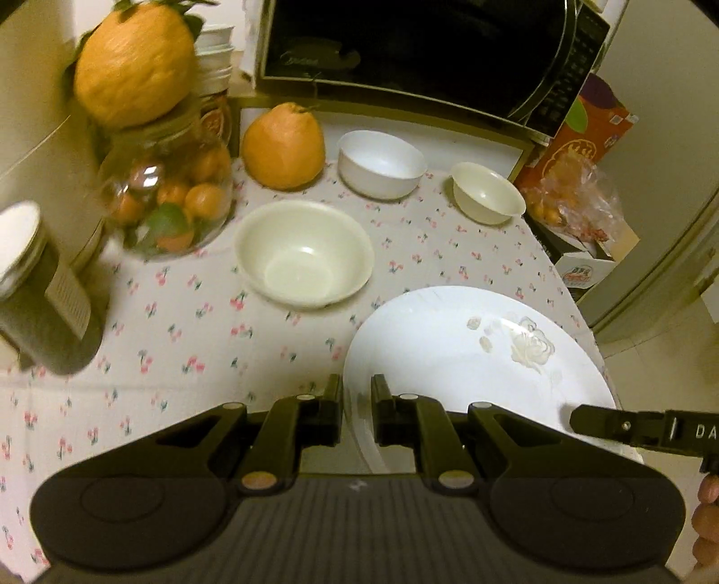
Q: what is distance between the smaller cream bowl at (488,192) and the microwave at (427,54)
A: 8.6 in.
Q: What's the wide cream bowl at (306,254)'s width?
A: 4.4 in.
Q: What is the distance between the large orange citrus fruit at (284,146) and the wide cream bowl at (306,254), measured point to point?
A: 4.5 in.
